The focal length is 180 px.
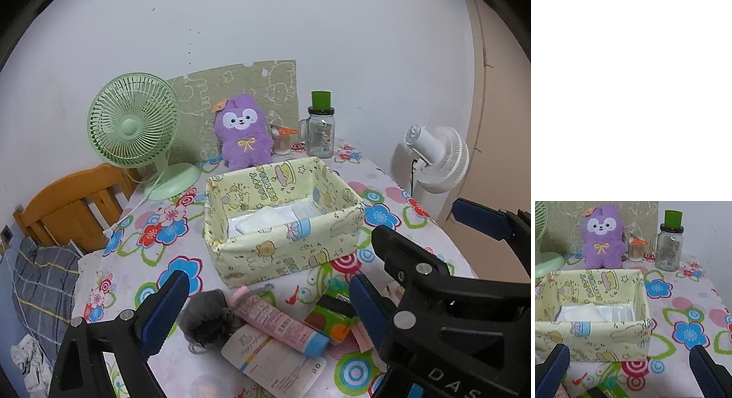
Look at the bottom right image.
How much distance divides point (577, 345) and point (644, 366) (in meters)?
0.120

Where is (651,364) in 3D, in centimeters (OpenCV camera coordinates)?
(3.1, 11.2, 29.3)

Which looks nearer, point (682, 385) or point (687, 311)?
point (682, 385)

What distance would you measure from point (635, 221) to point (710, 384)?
0.606 meters

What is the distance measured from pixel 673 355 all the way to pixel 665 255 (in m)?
0.316

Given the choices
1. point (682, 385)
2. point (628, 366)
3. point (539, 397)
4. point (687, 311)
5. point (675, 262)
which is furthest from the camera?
point (675, 262)

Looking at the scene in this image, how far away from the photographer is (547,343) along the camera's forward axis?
24.1cm

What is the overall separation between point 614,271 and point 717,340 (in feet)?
0.850

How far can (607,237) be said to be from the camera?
1.683 feet

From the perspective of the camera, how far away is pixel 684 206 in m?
0.554

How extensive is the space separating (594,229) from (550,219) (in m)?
0.215

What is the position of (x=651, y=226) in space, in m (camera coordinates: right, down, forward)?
(0.064, -0.264, 0.602)

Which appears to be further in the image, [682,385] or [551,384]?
[682,385]

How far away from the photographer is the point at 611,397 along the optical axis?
0.717ft

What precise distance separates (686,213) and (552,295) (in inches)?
20.64

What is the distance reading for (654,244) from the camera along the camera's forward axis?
0.642m

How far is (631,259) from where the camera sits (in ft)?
1.975

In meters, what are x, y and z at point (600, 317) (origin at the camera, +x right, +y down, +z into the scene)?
(-0.062, 0.033, 0.328)

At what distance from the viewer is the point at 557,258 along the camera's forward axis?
579mm

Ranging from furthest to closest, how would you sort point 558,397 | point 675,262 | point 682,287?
1. point 675,262
2. point 682,287
3. point 558,397

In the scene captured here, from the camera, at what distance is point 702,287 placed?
1.612 feet

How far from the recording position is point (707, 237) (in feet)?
2.034

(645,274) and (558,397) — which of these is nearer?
(558,397)
